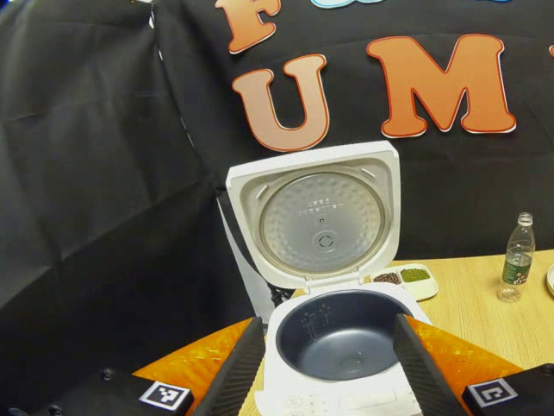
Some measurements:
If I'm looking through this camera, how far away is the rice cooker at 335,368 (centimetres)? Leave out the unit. 38.8
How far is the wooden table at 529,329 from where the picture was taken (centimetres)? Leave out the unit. 29.6
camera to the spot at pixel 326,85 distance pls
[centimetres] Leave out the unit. 66.1
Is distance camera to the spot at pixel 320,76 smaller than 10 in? no
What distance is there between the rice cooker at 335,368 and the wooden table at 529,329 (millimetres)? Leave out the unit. 378
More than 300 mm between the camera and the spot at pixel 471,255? yes
